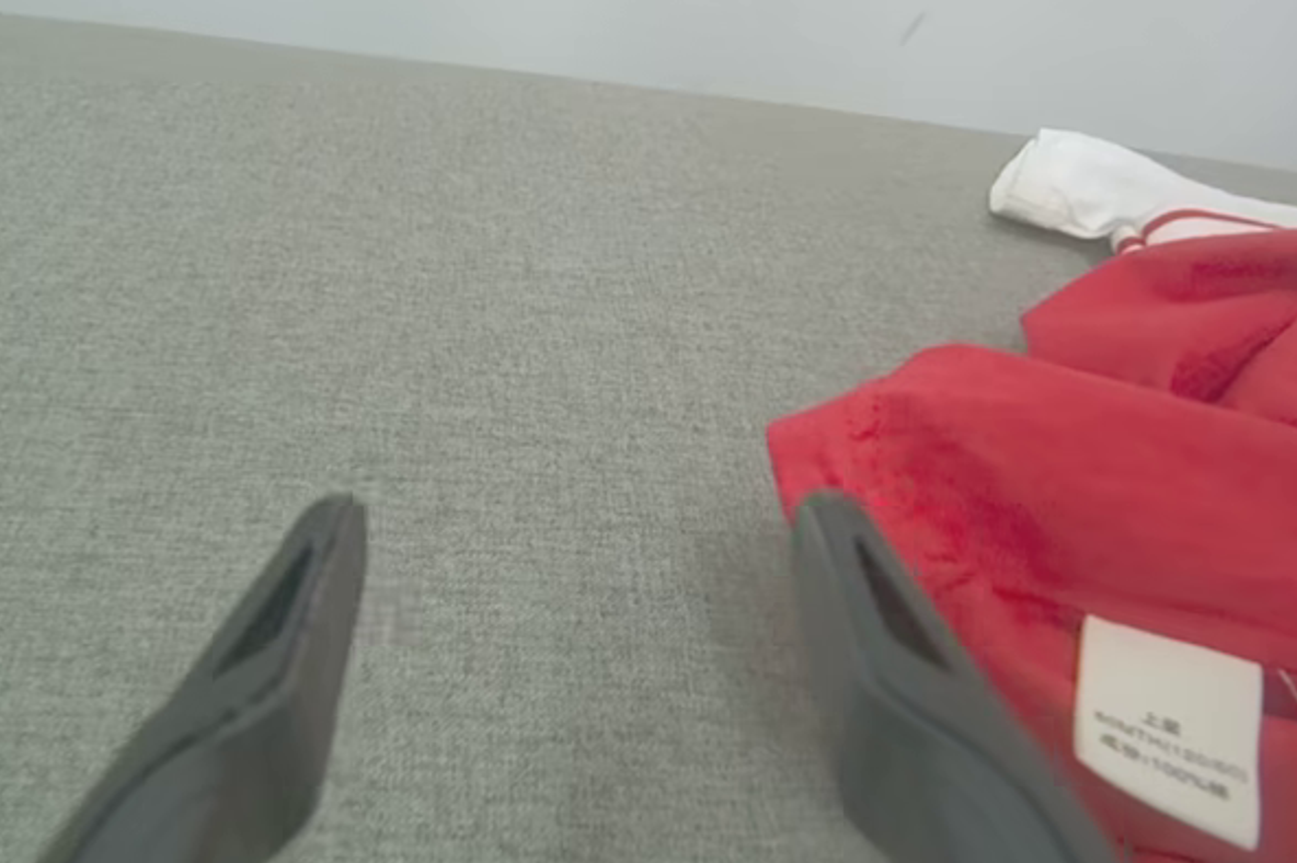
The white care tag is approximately 2.7 cm in width.
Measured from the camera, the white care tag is 15.4 cm away.
